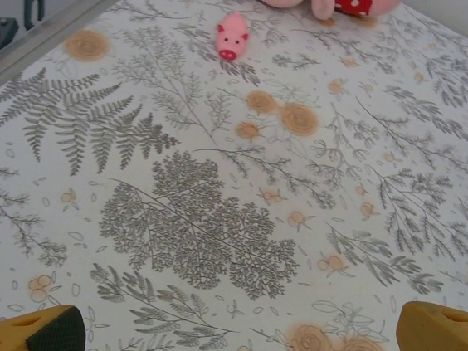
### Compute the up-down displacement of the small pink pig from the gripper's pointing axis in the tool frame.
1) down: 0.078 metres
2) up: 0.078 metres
2) up: 0.078 metres

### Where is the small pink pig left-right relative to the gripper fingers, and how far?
Left: 0.005 metres.

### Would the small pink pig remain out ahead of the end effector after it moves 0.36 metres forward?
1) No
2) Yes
1) No

